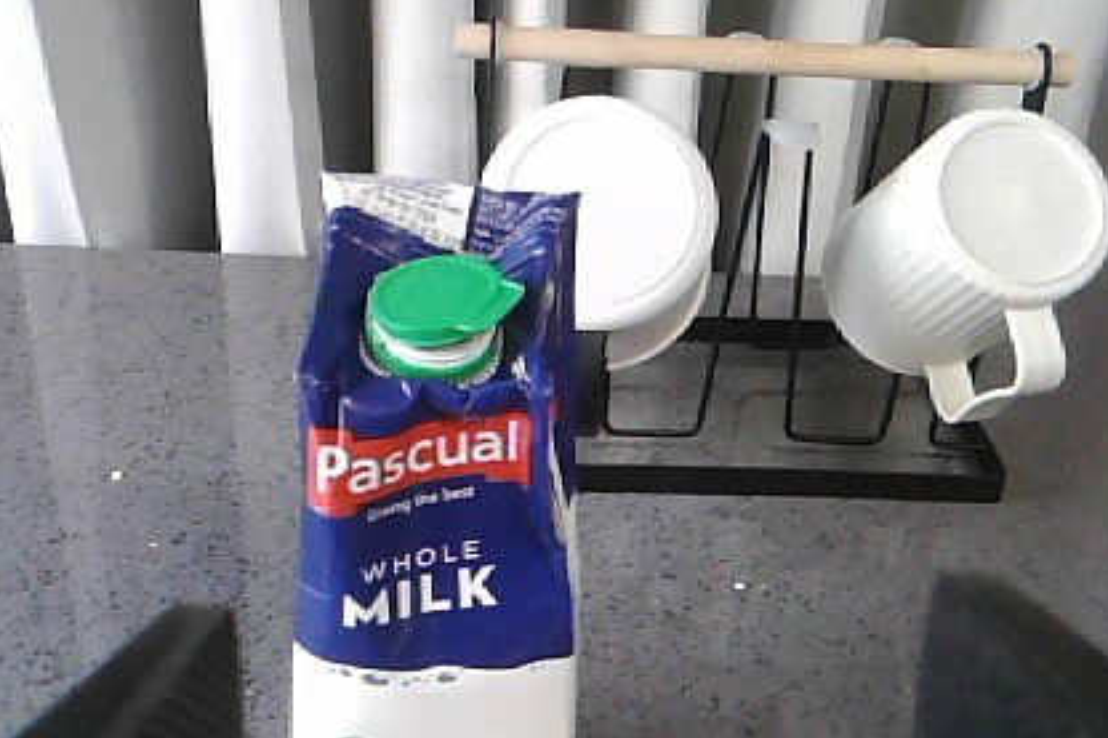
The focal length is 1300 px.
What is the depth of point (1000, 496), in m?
0.559
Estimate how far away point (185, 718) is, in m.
0.094
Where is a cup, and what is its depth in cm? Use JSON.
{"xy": [960, 254], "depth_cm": 45.6}
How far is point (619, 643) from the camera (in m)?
0.472
